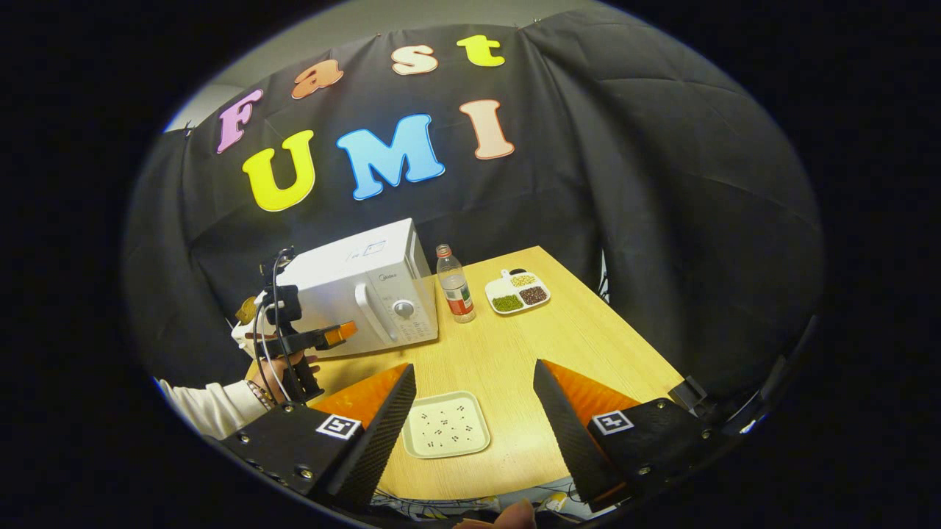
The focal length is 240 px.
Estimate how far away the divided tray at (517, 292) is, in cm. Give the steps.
True size ≈ 16.1 cm
Edges: (487, 299), (541, 281)
Apparent size = √((541 - 487)² + (299 - 281)²) = 57 px
Depth = focal length · true size / apparent size = 240 · 16.1 / 57 = 67.8 cm
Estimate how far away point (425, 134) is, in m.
0.613
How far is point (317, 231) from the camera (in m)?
0.659
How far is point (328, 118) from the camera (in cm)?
51.2
